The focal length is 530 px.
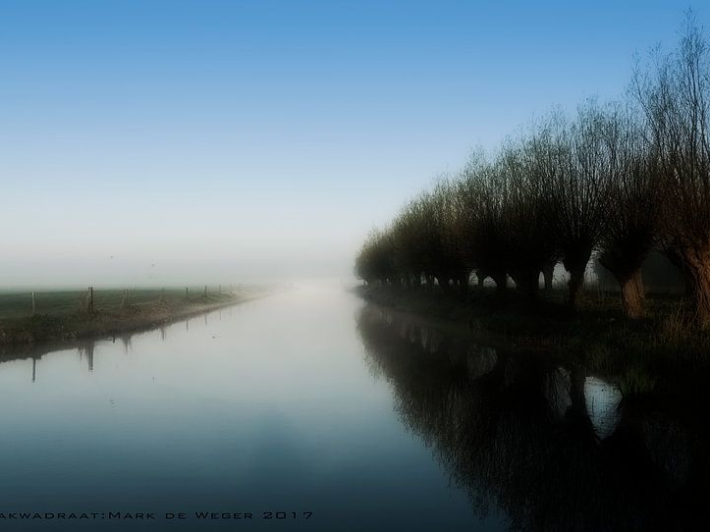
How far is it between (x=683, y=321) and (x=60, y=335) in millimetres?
28920

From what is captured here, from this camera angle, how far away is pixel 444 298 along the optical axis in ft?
153

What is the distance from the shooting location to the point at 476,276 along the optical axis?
43375 mm

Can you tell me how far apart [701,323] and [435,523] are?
16.1m

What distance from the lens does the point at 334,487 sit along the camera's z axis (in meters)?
8.34

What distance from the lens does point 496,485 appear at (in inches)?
328

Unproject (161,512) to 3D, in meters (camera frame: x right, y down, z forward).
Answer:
(-2.67, 3.41, 7.27)

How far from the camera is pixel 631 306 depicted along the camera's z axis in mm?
26462

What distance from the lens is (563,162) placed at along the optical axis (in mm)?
27866

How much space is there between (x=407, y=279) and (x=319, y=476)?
5821 centimetres

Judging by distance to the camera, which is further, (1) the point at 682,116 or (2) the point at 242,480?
(1) the point at 682,116

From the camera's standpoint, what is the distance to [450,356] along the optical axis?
2210cm

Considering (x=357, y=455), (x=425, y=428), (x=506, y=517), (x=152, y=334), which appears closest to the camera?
(x=506, y=517)

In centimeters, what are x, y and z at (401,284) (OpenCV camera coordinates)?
(615, 245, 7165)

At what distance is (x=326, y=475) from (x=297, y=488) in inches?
28.7

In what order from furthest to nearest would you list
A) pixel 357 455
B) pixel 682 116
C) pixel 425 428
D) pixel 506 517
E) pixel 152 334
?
pixel 152 334 > pixel 682 116 > pixel 425 428 > pixel 357 455 > pixel 506 517

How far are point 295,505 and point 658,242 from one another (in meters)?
22.5

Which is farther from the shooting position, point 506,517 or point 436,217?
point 436,217

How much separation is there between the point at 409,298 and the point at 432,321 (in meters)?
18.0

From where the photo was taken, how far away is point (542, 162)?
29.0 meters

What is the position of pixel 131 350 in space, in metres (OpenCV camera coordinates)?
(-10.40, 3.95, 24.45)

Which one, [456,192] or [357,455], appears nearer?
[357,455]

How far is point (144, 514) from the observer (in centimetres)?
722
